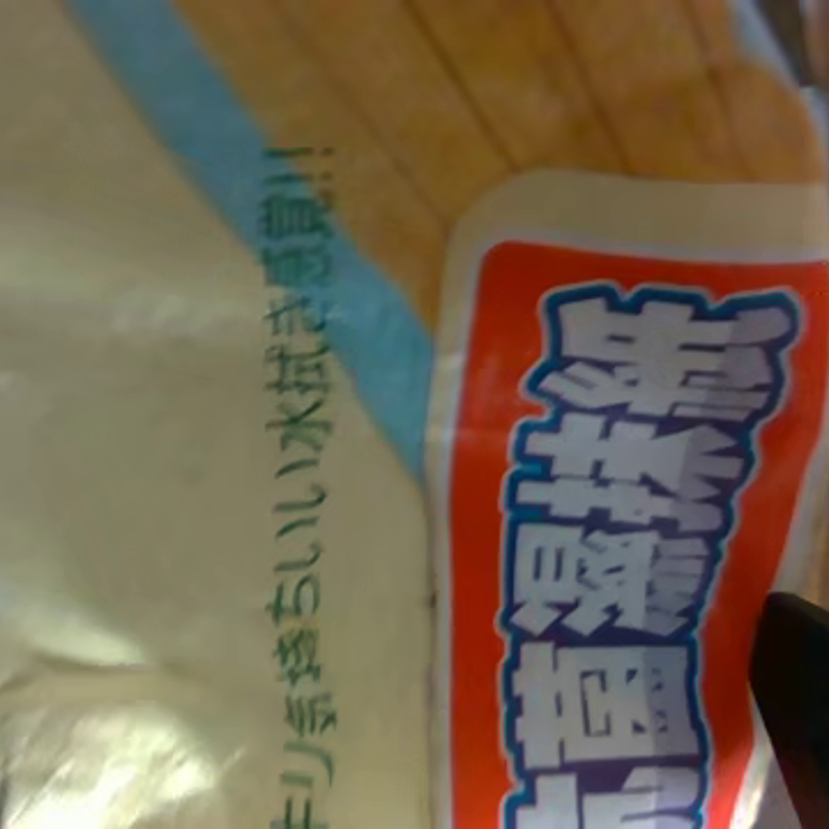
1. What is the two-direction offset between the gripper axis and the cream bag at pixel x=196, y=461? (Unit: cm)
2.0 cm to the left; 2.4 cm up
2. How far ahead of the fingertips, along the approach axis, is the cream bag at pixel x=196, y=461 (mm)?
15 mm
